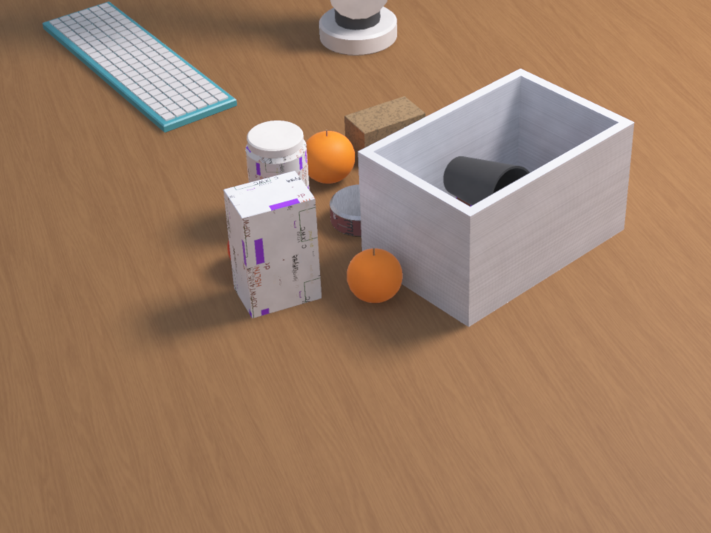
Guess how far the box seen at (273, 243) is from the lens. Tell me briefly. 177 cm.
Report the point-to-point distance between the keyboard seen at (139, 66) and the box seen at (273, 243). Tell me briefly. About 68 cm, straight-line.
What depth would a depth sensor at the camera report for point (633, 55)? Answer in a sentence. Point (633, 55) sits about 233 cm away.
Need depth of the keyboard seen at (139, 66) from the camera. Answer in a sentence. I'd estimate 233 cm.
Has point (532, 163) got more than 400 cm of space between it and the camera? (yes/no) No.
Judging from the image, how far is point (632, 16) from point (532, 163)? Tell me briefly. approx 56 cm
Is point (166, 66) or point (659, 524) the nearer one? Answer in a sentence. Point (659, 524) is closer.
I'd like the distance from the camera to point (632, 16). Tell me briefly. Maybe 244 cm.
